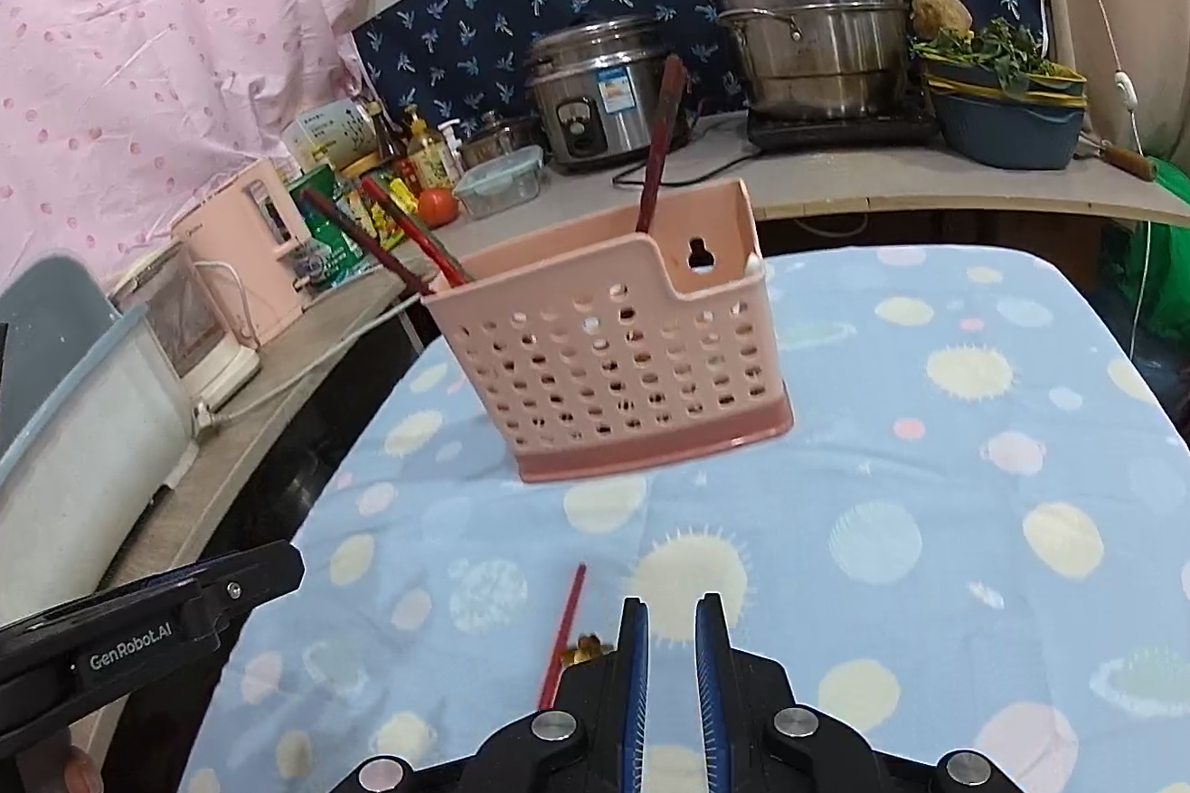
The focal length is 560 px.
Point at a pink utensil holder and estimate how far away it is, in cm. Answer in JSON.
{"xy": [608, 358], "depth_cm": 30.1}
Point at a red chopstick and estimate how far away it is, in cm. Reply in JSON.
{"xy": [567, 619], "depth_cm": 28.7}
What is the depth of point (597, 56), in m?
0.689
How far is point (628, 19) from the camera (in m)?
0.668
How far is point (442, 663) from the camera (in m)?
0.287
